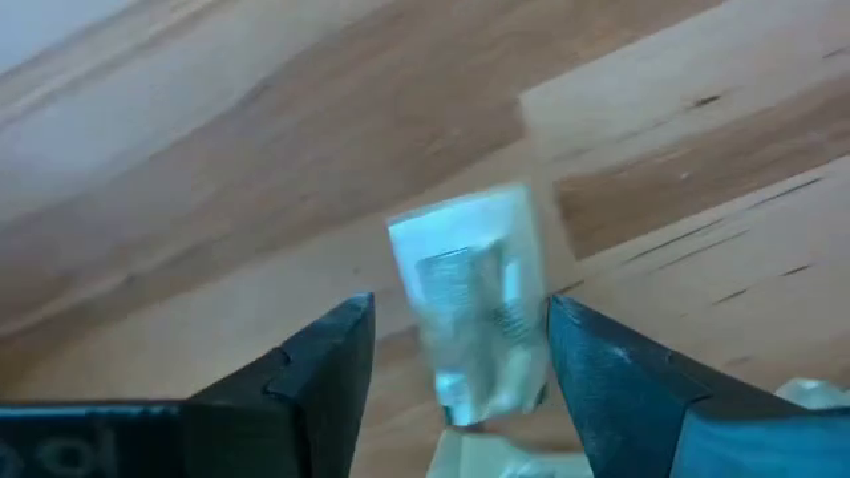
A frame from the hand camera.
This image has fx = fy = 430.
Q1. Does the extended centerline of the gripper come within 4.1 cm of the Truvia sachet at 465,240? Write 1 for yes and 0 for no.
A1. 1

